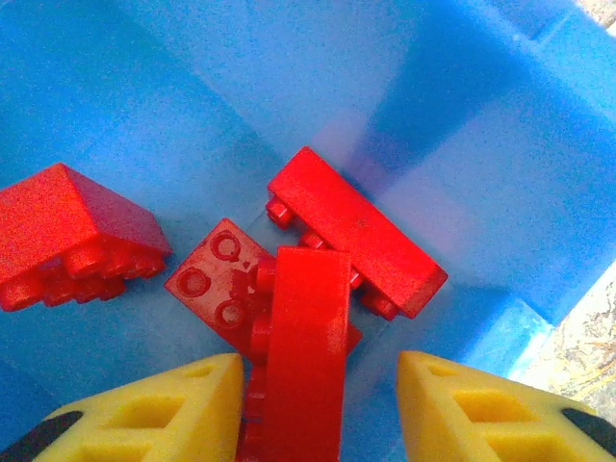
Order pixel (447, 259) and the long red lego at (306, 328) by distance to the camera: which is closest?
long red lego at (306, 328)
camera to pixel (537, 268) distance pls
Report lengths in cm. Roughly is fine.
9
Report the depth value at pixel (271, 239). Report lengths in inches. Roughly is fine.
6
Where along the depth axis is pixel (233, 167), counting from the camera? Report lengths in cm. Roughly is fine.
15
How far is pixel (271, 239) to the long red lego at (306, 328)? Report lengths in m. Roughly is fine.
0.07
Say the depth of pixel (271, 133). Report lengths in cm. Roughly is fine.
14
